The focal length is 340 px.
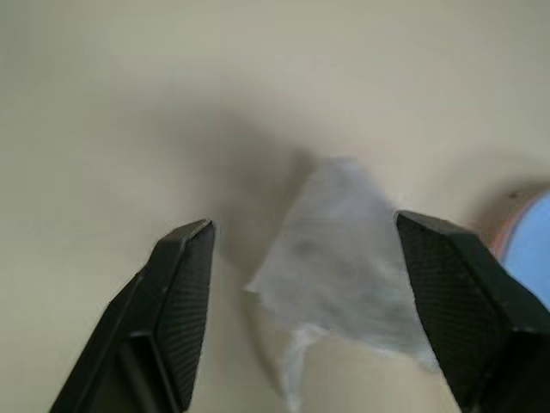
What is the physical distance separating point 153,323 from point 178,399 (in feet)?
0.063

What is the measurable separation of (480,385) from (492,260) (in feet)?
0.078

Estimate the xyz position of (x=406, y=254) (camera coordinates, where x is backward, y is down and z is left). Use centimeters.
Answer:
(-9.6, 1.4, -3.8)

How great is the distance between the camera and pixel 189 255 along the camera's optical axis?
0.076 metres

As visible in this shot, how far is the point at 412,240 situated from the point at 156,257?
0.217ft

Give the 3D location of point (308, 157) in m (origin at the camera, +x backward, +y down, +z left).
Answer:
(-0.178, -0.025, -0.019)

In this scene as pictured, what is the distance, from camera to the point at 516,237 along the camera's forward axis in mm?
183

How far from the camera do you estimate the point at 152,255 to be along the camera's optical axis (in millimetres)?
72

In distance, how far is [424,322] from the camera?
0.083 m

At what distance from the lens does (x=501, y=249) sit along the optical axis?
17.7cm

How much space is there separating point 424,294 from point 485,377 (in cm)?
2.4

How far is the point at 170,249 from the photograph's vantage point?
0.073 meters

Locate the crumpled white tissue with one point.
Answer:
(344,258)

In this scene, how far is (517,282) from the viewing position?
0.063m

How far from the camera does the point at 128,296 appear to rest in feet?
0.209
